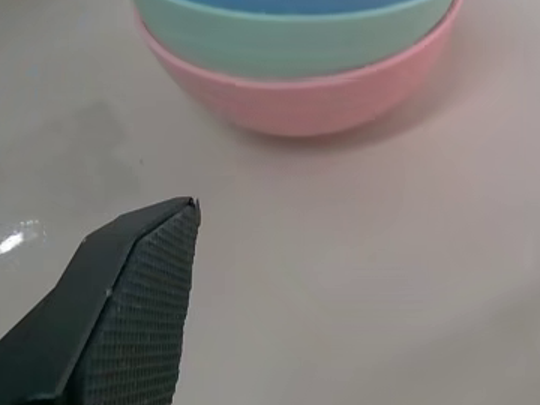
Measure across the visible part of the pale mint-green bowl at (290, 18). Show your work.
True size ≈ 10.6 cm
Endpoints: (139, 12), (435, 25)
Size in pixels = √((435 - 139)² + (25 - 12)²) = 296 px
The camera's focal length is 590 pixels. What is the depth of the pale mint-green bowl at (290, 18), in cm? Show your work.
Distance = focal length × true size / size in pixels = 590 × 10.6 / 296 = 21.1 cm
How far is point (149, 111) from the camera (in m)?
0.27
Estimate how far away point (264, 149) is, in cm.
24.9
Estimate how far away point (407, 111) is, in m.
0.26
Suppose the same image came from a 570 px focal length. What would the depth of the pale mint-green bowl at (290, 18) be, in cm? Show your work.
Distance = focal length × true size / size in pixels = 570 × 10.6 / 296 = 20.4 cm
